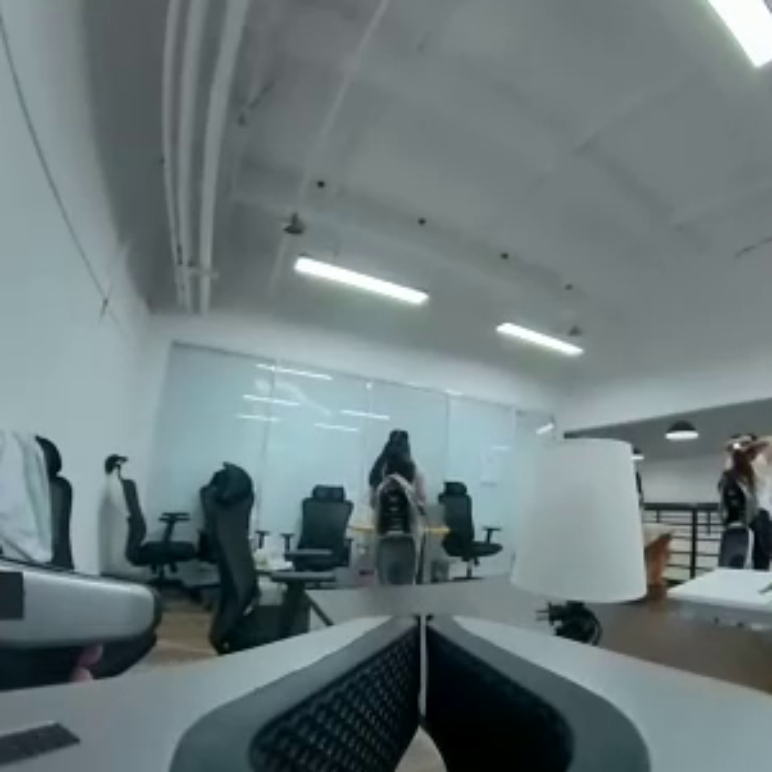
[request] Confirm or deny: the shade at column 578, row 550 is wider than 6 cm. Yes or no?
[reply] Yes
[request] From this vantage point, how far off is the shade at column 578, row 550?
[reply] 37.7 cm
